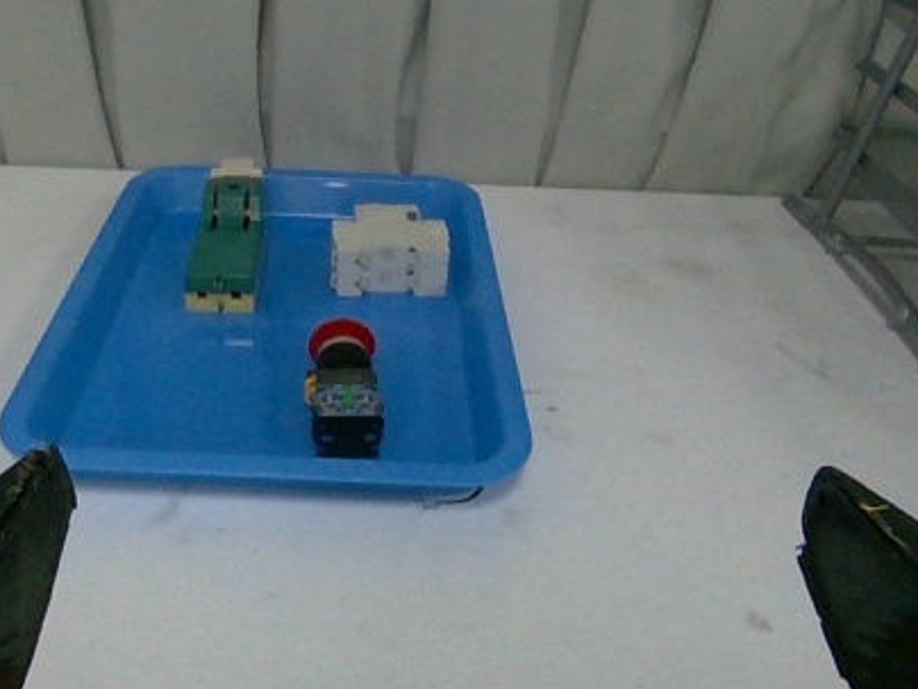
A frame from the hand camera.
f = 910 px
[request] For alignment with the blue tray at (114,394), would you move the gripper left or right?
[reply] Left
[request] my fingertips and the button: how far apart in inches?
[reply] 14.7 inches
[request] Ignoring left-right and up-down, how far ahead of the fingers along the tool axis is the blue tray in inches?
[reply] 13.0 inches
